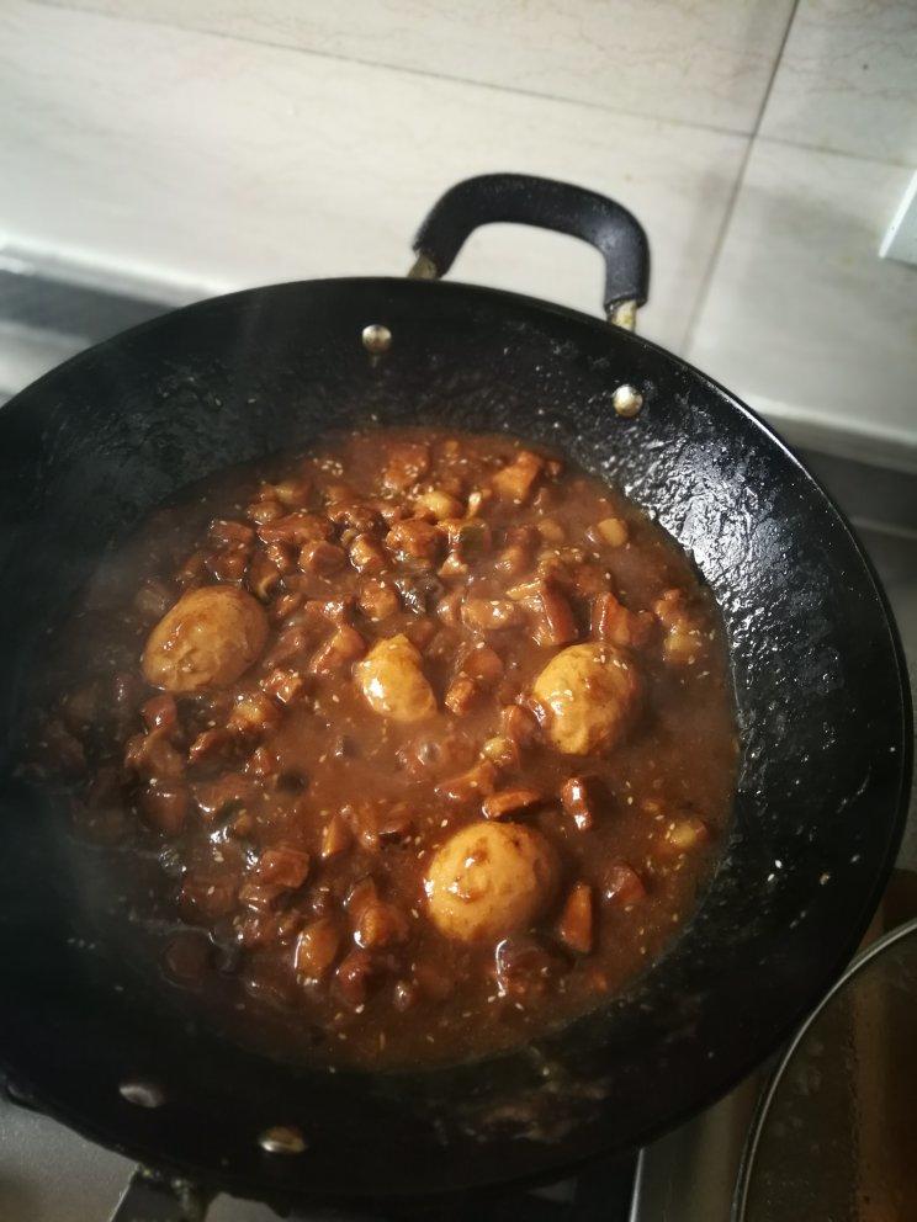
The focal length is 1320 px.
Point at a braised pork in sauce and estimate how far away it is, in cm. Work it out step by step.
Location: (404, 739)
Endpoints: (74, 655), (725, 818)
Size in pixels = sqrt((725 - 74)^2 + (818 - 655)^2) = 671 px
True size: about 26.5 cm
Depth = focal length * true size / size in pixels = 1320 * 26.5 / 671 = 52.1 cm
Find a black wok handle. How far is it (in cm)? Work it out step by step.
Location: (541, 216)
Endpoints: (433, 206), (647, 253)
Size in pixels = sqrt((647 - 433)^2 + (253 - 206)^2) = 219 px
True size: about 9.6 cm
Depth = focal length * true size / size in pixels = 1320 * 9.6 / 219 = 57.9 cm
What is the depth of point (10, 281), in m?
0.747
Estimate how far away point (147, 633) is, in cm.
54.8
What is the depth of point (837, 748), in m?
0.510
